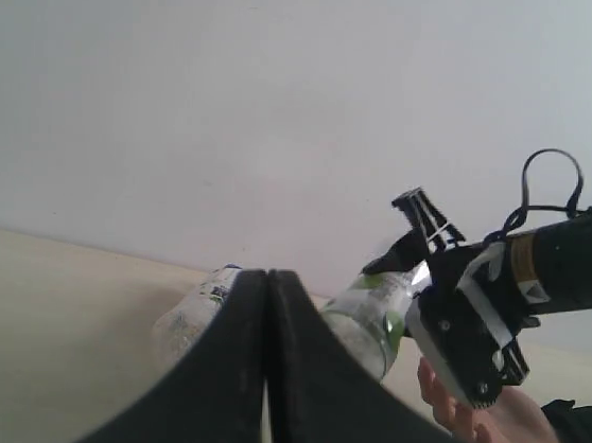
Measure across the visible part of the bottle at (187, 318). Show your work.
Real size ≈ 13.1 cm
Edges: (153, 356), (234, 266)
Size in pixels = √((234 - 153)² + (356 - 266)²) = 121 px
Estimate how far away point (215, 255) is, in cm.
73.3
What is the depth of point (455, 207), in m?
0.796
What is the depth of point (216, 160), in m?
0.691
